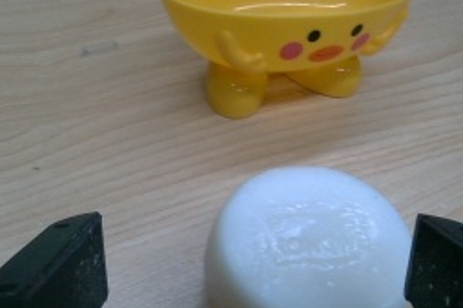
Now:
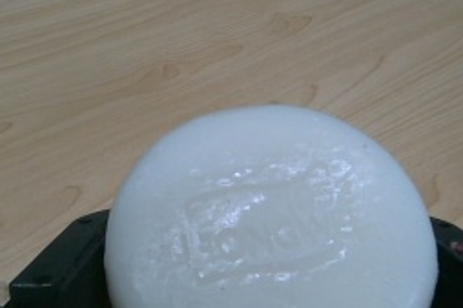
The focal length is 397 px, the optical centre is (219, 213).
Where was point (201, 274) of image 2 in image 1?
moved
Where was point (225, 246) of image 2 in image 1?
moved
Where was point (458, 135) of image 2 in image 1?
out of view
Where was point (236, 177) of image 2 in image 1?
moved
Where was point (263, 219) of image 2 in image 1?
moved
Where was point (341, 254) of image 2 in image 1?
moved
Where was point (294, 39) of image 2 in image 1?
out of view
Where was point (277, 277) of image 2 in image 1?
moved
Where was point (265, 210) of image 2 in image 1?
moved
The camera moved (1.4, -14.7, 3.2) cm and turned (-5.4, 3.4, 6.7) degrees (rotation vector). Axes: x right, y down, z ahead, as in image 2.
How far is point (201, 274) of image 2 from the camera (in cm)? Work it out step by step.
In image 1: it moved, so can't triangulate
Depth by eye: about 6.9 cm
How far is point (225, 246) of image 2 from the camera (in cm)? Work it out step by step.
In image 1: it moved, so can't triangulate
Depth by eye: about 7.1 cm
